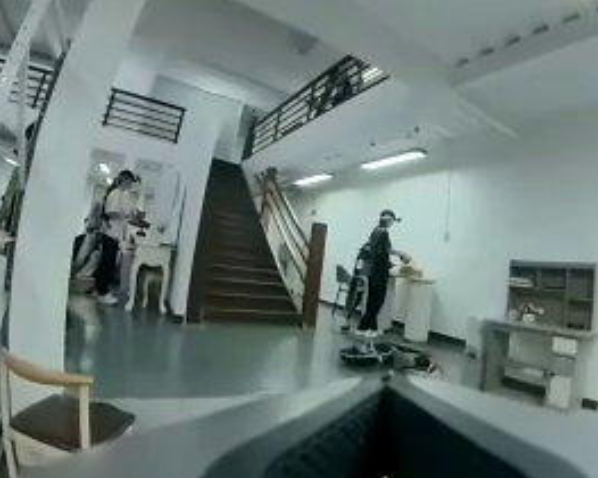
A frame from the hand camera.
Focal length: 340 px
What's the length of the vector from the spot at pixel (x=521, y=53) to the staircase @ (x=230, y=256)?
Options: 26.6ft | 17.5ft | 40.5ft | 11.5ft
11.5ft
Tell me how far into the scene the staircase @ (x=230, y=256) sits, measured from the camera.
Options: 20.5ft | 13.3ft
13.3ft
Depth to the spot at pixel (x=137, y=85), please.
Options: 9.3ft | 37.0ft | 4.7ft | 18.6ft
18.6ft
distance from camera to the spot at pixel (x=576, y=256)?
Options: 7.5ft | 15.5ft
7.5ft
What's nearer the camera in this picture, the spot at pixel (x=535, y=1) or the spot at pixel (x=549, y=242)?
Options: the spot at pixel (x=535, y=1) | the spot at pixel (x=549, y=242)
the spot at pixel (x=535, y=1)
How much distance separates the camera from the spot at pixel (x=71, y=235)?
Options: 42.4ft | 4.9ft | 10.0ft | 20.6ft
4.9ft
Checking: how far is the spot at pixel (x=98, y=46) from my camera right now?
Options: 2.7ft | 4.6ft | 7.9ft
4.6ft
